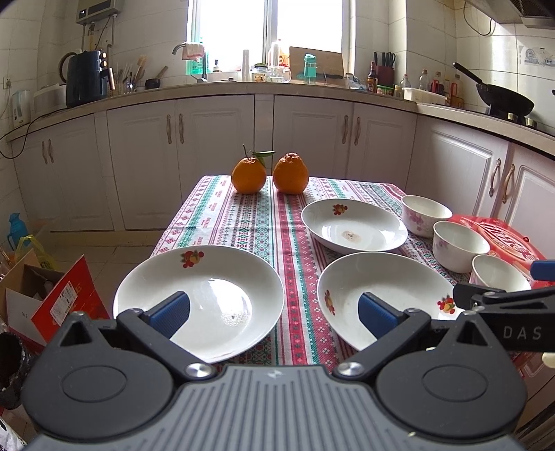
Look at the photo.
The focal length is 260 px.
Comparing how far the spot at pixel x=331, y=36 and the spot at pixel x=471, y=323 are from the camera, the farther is the spot at pixel x=331, y=36.
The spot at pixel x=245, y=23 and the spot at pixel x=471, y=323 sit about 1.88 metres from each other.
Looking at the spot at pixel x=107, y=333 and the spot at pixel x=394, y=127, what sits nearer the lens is the spot at pixel x=107, y=333.
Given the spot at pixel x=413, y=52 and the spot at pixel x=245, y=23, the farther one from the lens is the spot at pixel x=245, y=23.
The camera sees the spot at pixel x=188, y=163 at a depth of 1.16 metres.
